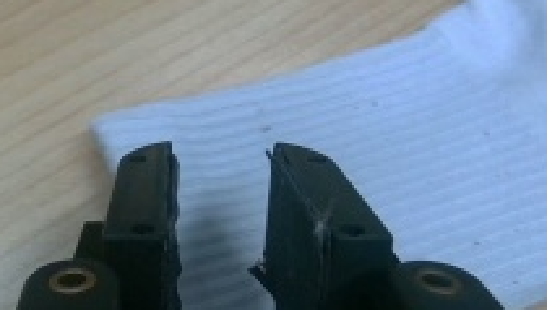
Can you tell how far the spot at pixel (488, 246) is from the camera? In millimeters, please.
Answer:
130 millimeters
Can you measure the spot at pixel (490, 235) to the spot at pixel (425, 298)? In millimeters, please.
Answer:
68 millimeters
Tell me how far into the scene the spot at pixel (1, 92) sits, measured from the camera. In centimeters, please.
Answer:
12.9 centimeters
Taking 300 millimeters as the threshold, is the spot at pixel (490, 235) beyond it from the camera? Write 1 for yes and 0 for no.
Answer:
0
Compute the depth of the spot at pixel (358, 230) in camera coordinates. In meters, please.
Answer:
0.077 meters
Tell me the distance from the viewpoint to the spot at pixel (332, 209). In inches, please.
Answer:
3.2 inches
